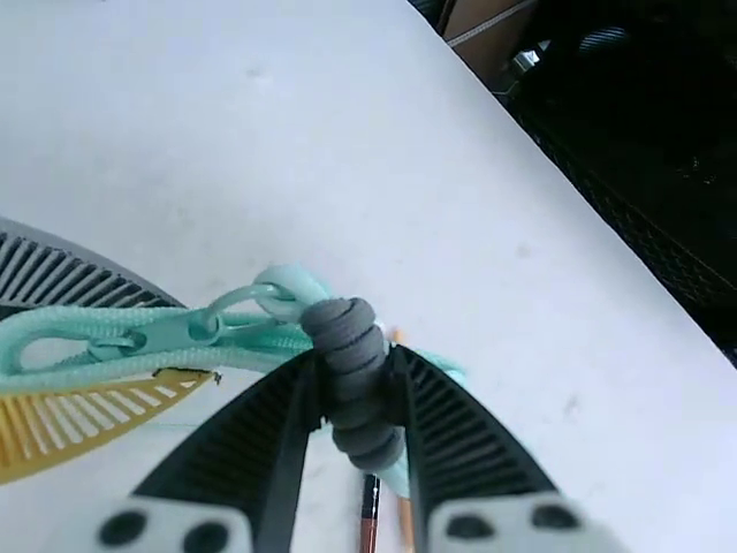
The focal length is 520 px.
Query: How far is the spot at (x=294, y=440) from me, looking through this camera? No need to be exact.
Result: 4 in
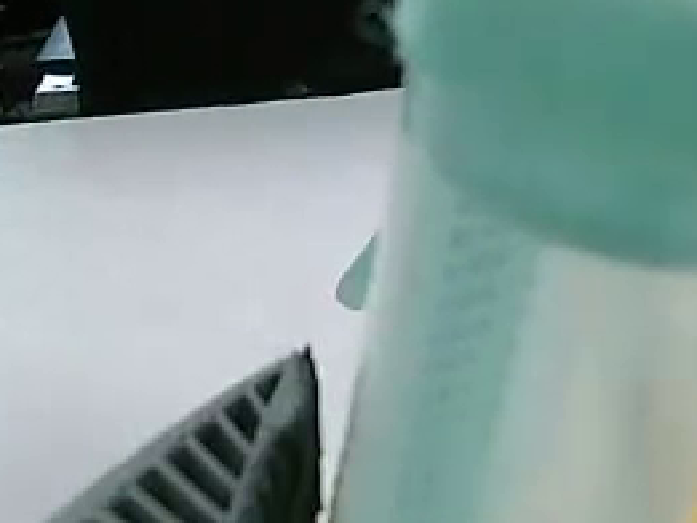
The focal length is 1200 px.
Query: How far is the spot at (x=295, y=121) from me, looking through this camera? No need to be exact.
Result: 18 in
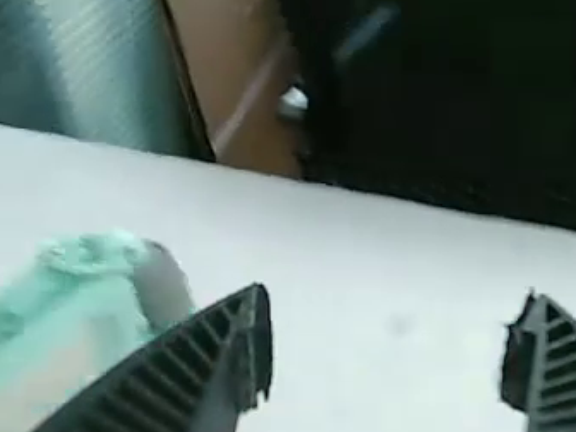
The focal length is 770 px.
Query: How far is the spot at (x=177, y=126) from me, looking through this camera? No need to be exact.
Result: 51 in
